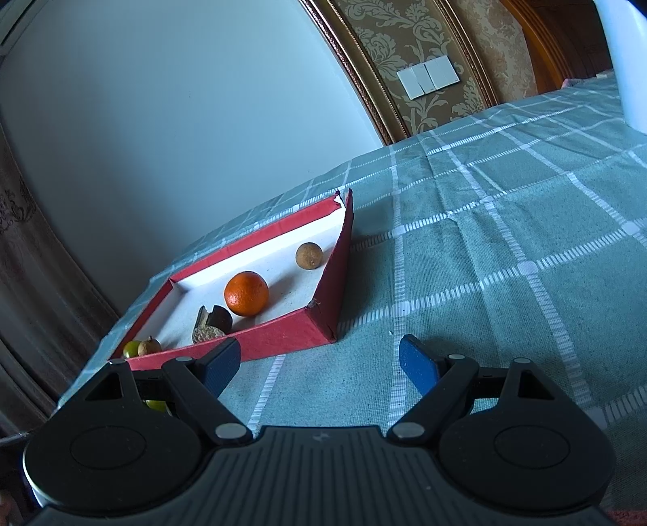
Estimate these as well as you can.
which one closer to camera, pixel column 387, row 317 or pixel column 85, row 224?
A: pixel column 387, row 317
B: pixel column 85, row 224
A
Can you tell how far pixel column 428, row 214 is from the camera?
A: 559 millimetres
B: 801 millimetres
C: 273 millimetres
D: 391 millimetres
C
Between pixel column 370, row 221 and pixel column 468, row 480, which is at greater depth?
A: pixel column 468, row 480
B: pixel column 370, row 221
B
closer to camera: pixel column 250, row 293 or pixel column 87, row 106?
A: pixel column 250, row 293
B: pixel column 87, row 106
A
